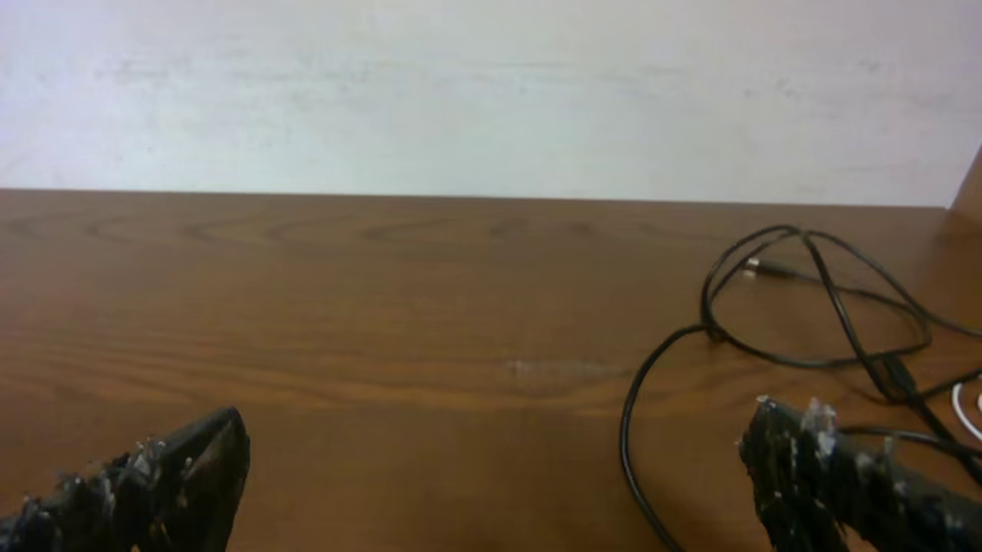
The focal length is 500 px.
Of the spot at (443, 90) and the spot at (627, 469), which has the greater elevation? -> spot at (443, 90)
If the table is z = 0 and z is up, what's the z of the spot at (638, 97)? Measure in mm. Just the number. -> 127
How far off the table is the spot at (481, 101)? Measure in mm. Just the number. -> 120
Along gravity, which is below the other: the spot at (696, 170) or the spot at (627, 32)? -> spot at (696, 170)
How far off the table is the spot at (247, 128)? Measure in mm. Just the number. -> 86
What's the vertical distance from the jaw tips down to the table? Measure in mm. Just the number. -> 166
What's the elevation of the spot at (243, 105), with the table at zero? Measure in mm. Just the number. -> 113
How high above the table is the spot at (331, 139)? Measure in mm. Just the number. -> 73
